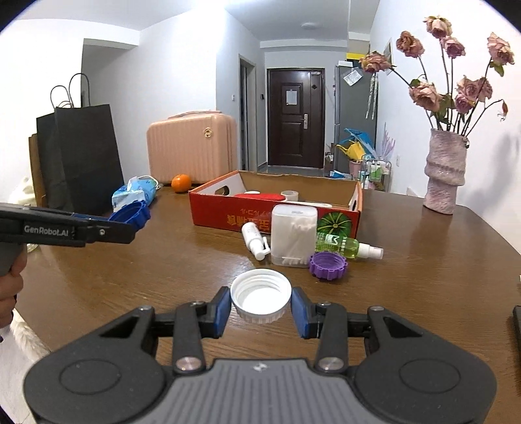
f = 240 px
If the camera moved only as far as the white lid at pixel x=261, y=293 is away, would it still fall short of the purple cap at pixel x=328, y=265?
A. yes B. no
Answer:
A.
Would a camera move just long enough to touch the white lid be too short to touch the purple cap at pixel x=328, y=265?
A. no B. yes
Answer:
B.
